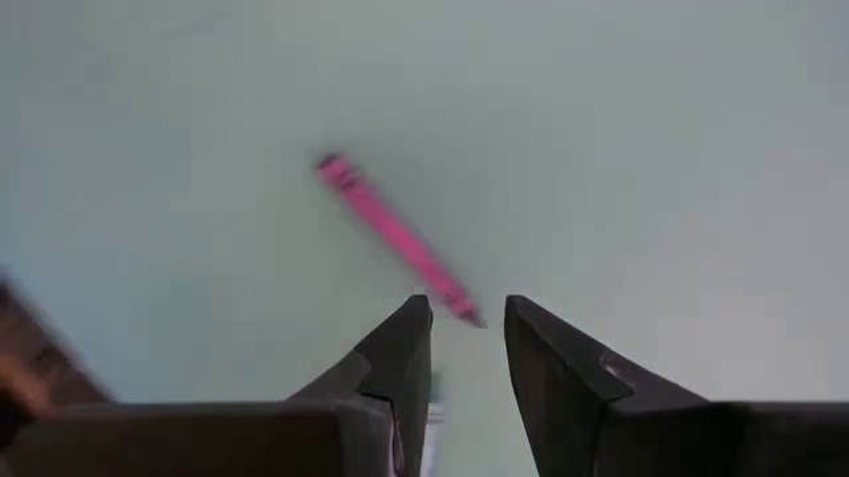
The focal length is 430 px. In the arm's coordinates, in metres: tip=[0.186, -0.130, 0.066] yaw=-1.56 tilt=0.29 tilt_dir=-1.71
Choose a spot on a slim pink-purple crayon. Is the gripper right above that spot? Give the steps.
Slim pink-purple crayon: at (399, 241)
Spot straight below the gripper: (413, 239)
Offset right in the image ≈ -0.005 m
Offset up in the image ≈ -0.001 m
Image right, in the arm's axes = (cos(yaw), sin(yaw)) = (cos(-1.56), sin(-1.56)) = (0.011, -1.000)
Image up, in the arm's axes = (-sin(yaw), cos(yaw)) = (1.000, 0.011)
Move = offset right · image right + offset up · image up = -0.005 · (0.011, -1.000) + (-0.001) · (1.000, 0.011) = (-0.001, 0.005) m
Target = tip + move = (0.186, -0.130) + (-0.001, 0.005) = (0.185, -0.125) m
Distance to move = √((-0.001)² + 0.005²) = 0.005 m
Lined up (within 0.02 m)? 0.005 < 0.02, so yes
